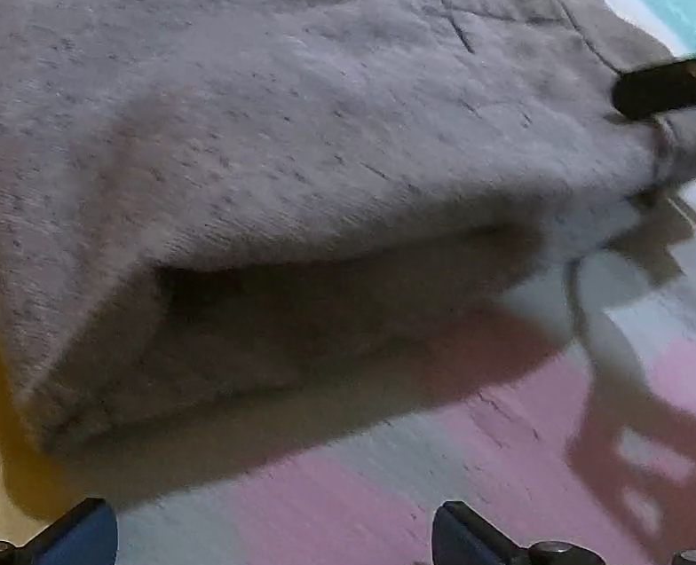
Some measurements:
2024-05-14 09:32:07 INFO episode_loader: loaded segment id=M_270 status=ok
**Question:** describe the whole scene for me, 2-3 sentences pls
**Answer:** A bulky grey-brown cloth item with dark flecks fills the upper part of the frame, with a dark open fold along its lower edge. It rests on a surface with pink, pale grey and some yellow areas, and casts a shadow on it. Dark gripper tips show along the bottom, and a dark rounded object pokes in from the right.

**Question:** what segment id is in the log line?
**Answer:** M_270

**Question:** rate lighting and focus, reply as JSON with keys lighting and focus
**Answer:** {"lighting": "dim, with visible shadows", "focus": "soft, slightly blurry"}

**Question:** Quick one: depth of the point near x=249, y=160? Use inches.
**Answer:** ~6.1 inches

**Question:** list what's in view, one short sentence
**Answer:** A grey-brown speckled piece of fabric, a patterned surface with pink and pale patches, dark gripper tips at the bottom edge, and a dark rounded object at the right edge.

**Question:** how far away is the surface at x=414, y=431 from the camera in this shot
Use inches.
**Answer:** ~7.0 inches

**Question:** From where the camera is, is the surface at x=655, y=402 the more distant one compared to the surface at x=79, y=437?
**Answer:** yes

